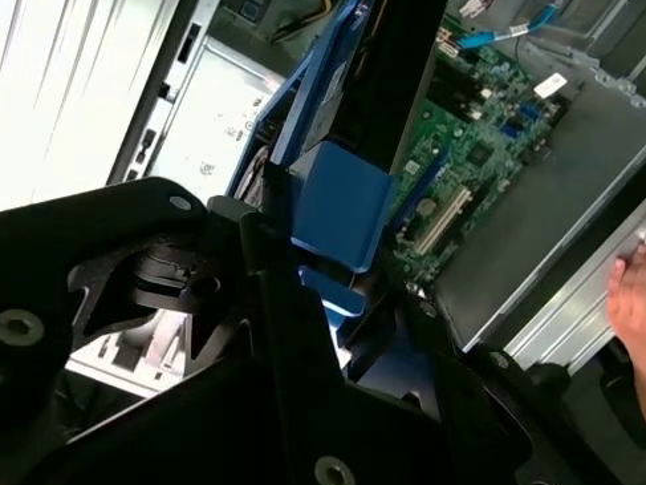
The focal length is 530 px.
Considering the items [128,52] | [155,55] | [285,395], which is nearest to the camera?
[285,395]

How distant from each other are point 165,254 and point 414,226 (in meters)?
0.498

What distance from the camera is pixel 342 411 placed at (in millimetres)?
76

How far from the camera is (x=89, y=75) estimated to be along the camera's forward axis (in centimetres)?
50.2

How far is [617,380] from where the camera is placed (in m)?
0.930

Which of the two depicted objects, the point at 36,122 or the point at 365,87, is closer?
the point at 365,87

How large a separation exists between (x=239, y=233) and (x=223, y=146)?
0.283m

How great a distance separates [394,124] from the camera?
0.143m

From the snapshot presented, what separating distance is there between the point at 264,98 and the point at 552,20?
0.247 metres

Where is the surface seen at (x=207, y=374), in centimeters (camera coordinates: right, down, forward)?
(-1.8, 2.0, 7.8)

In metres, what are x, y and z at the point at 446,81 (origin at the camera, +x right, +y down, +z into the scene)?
(0.116, -0.151, 0.508)

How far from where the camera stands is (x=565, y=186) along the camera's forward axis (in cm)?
47.6

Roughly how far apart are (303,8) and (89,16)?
199 mm

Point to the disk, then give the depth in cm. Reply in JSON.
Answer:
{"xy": [373, 88], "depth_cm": 14.4}

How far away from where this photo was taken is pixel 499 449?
84mm

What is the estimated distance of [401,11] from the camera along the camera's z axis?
157mm

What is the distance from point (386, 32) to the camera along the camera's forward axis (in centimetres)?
15.2

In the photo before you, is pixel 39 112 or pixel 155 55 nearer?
pixel 155 55
